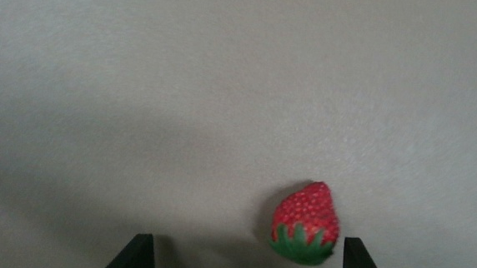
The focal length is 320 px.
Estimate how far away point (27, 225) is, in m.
0.146
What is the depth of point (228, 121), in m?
0.159
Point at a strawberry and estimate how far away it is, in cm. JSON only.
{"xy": [304, 234], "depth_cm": 13.2}
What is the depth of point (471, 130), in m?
0.176
